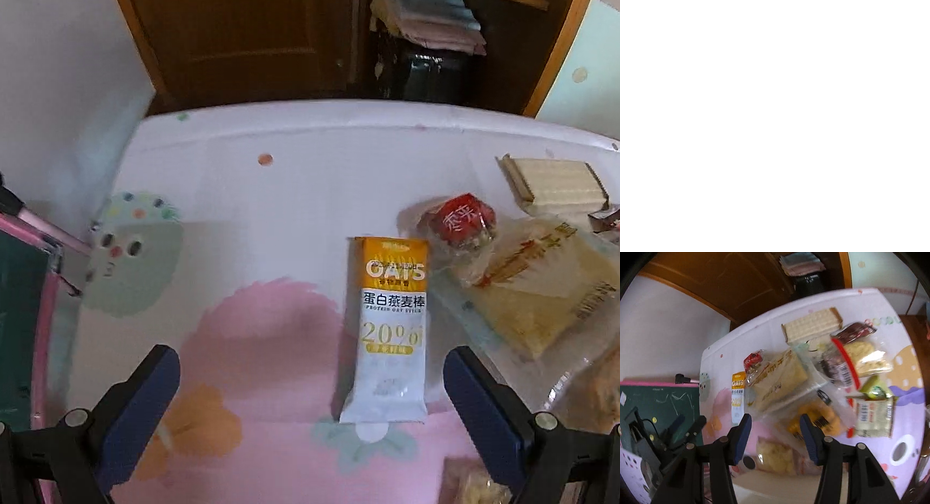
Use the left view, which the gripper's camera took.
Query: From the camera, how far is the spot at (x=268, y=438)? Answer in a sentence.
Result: The image puts the spot at (x=268, y=438) at a depth of 17.4 cm.
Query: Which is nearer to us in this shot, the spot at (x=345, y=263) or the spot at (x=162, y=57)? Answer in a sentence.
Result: Checking the spot at (x=345, y=263) against the spot at (x=162, y=57), the one with less depth is the spot at (x=345, y=263).
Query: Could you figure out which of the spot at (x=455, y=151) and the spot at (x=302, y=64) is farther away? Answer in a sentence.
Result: Of the spot at (x=455, y=151) and the spot at (x=302, y=64), the more remote from the camera is the spot at (x=302, y=64).
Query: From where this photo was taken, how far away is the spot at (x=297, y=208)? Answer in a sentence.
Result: From the viewpoint of this photo, the spot at (x=297, y=208) is 24.0 cm away.
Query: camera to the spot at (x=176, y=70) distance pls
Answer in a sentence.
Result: The spot at (x=176, y=70) is at a depth of 116.7 cm.
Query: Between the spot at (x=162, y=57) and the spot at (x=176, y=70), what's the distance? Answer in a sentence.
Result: The spot at (x=162, y=57) and the spot at (x=176, y=70) sit about 9.1 cm from each other.
